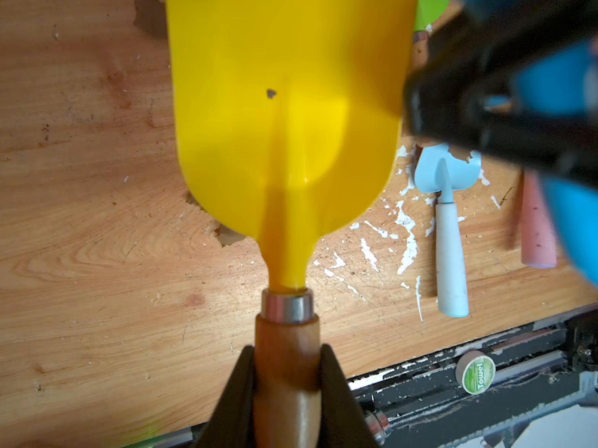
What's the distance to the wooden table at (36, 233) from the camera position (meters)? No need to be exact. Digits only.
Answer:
0.18
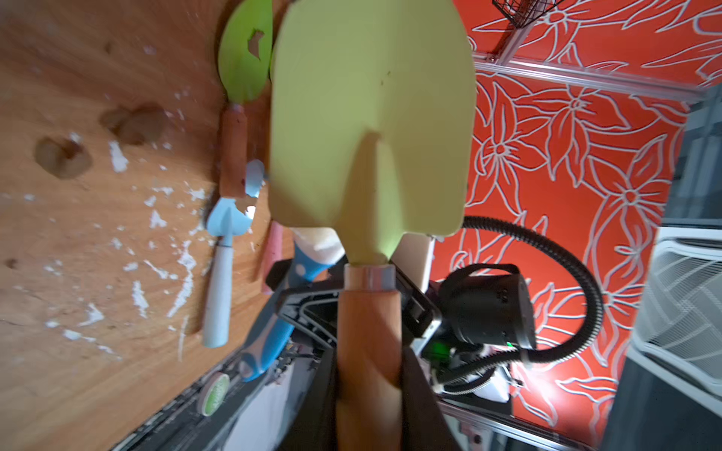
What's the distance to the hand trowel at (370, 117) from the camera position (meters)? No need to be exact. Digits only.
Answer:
0.09
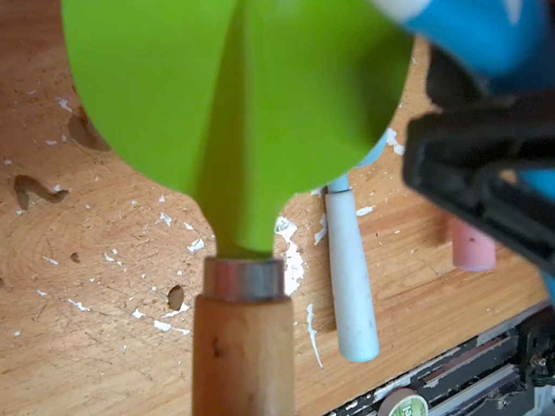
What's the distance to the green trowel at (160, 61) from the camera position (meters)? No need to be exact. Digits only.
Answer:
0.07
